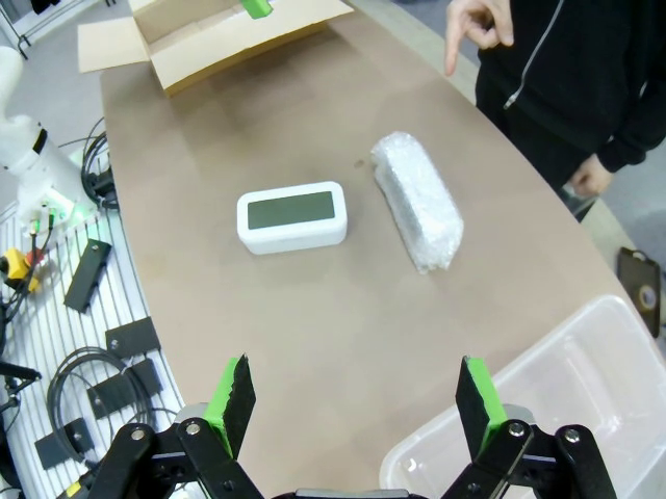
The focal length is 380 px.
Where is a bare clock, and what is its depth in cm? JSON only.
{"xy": [292, 217], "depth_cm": 41.8}
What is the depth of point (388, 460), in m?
0.310
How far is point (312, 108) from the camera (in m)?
0.535
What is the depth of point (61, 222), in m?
0.642
